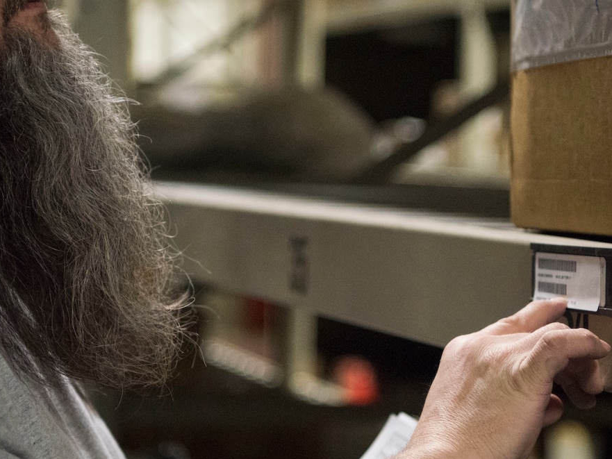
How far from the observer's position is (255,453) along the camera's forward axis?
2.72 meters

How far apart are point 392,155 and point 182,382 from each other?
4.80ft

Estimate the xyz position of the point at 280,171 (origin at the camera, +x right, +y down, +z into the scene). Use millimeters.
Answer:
(-52, -120, 2513)

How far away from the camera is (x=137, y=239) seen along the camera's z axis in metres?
1.26

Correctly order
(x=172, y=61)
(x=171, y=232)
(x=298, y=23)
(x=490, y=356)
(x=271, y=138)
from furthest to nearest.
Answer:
(x=172, y=61) → (x=298, y=23) → (x=271, y=138) → (x=171, y=232) → (x=490, y=356)

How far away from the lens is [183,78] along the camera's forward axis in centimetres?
583

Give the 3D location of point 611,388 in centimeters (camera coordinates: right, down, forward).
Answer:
(21, 11, 85)

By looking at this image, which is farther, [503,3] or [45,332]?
[503,3]

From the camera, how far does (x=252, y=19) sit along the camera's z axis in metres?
3.68

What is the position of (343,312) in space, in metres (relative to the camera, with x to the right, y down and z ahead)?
(0.04, 0.08, 1.20)

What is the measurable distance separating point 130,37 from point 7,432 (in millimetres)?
972

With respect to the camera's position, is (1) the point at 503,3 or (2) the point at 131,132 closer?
(2) the point at 131,132

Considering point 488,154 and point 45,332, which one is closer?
point 45,332

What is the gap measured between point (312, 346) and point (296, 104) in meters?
2.32

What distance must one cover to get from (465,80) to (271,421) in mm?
1748

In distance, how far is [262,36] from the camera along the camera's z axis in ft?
17.1

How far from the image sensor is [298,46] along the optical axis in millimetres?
3431

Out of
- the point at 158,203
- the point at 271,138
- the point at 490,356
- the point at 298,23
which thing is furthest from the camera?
the point at 298,23

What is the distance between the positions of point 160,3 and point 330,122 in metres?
3.62

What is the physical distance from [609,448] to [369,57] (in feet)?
5.97

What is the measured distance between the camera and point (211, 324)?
5.25 metres

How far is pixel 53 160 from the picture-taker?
46.4 inches

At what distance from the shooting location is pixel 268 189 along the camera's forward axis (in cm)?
199
